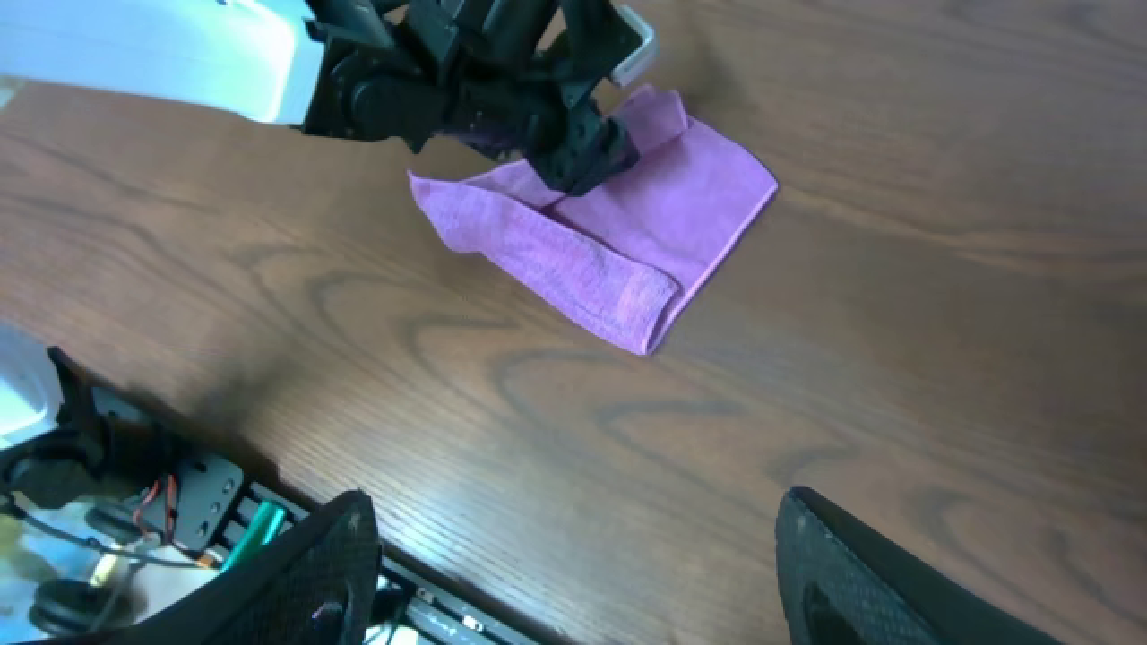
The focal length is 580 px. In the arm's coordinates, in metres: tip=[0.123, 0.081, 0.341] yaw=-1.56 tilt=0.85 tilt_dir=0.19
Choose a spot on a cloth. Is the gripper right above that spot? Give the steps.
Cloth: at (615, 251)
Going straight down, the gripper lands at: (666, 559)
Offset right in the picture ≈ -0.030 m
Offset up in the picture ≈ 0.248 m
Picture right, in the arm's axes = (cos(yaw), sin(yaw)) = (cos(-1.56), sin(-1.56)) = (0.011, -1.000)
Picture up, in the arm's axes = (-sin(yaw), cos(yaw)) = (1.000, 0.011)
Move = offset right * picture right + offset up * picture up = -0.030 * (0.011, -1.000) + 0.248 * (1.000, 0.011) = (0.248, 0.033) m
New position = tip + move = (0.123, 0.081) + (0.248, 0.033) = (0.371, 0.114) m
Distance to move = sqrt(0.248^2 + 0.033^2) = 0.250 m
Lined up (within 0.02 m)? 0.250 >= 0.02, so no
